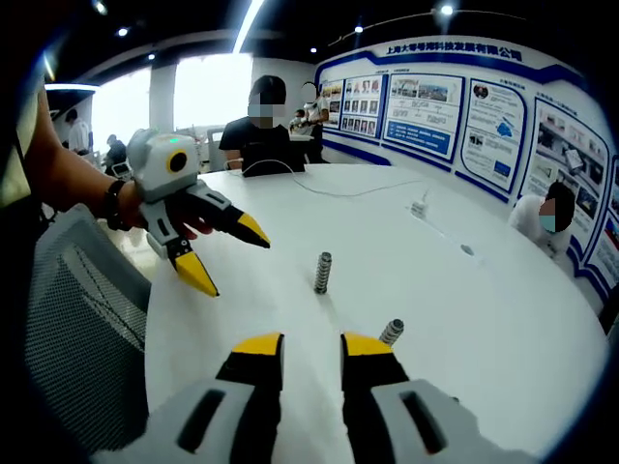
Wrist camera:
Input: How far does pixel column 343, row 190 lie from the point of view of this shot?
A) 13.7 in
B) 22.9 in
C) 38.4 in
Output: B
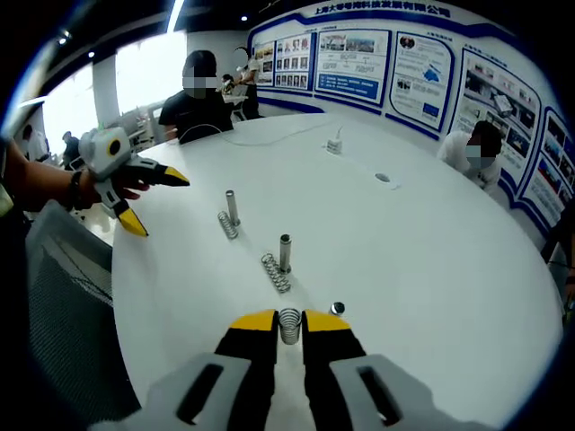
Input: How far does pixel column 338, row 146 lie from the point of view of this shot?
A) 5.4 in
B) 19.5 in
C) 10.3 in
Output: B
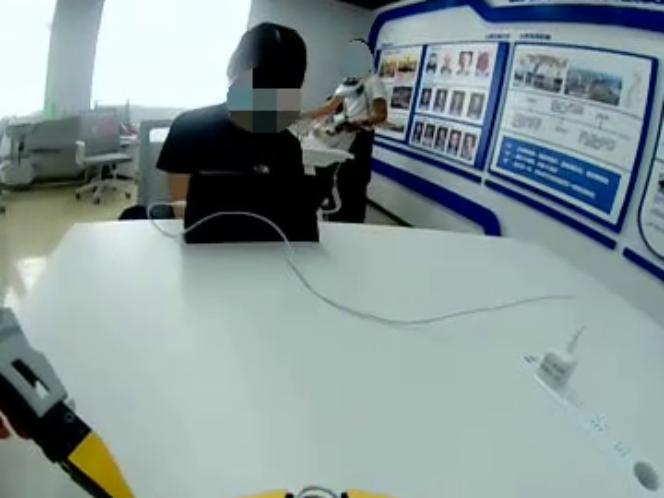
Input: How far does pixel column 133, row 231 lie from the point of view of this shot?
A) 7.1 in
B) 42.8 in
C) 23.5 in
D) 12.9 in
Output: C
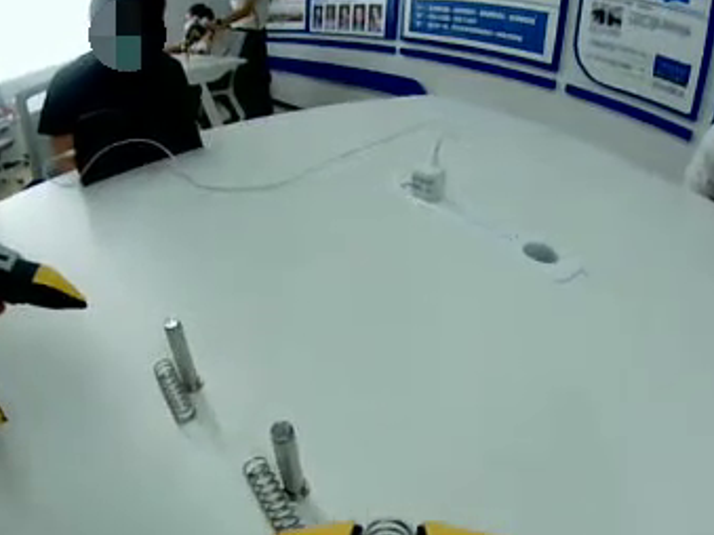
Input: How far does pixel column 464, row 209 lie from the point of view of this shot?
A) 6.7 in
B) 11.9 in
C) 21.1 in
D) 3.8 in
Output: C
